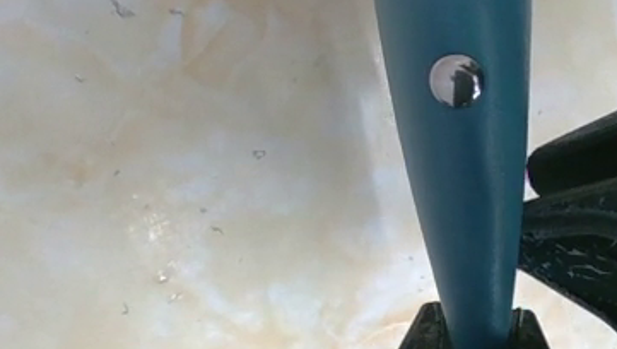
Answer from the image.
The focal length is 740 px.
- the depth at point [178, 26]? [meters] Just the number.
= 0.184
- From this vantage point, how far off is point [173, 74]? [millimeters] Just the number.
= 187
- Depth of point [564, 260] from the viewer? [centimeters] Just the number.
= 12.6
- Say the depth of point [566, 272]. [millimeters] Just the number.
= 129
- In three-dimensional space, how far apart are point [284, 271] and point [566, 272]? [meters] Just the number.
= 0.100
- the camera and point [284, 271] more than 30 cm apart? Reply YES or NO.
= NO.
